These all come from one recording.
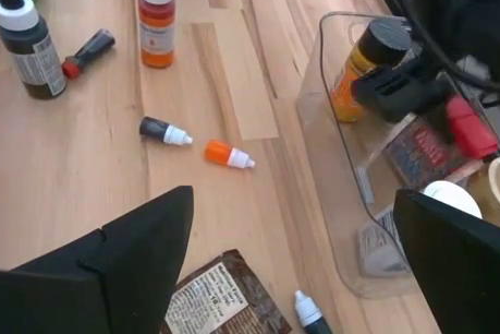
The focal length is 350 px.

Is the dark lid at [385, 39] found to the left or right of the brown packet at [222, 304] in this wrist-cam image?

Right.

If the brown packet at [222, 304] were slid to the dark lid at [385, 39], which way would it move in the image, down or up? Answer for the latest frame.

Up.

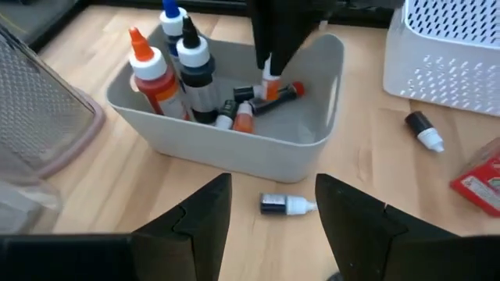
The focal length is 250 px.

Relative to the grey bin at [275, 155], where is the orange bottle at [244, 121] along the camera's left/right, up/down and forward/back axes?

Left: 2.6 centimetres, then up: 3.2 centimetres, then forward: 7.2 centimetres.

